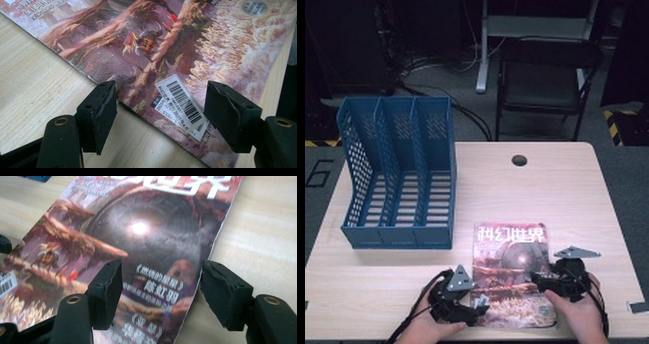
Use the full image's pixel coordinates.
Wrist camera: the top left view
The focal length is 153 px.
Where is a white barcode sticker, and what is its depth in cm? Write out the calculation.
Pixel: (180, 101)
Edges: (165, 79), (197, 128)
Size in pixels = sqrt((197 - 165)^2 + (128 - 79)^2) = 59 px
Real size: about 4.0 cm
Depth = focal length * real size / size in pixels = 153 * 4.0 / 59 = 10.4 cm
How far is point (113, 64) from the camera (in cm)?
11.5
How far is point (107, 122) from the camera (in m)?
0.08
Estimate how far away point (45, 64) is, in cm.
11.6
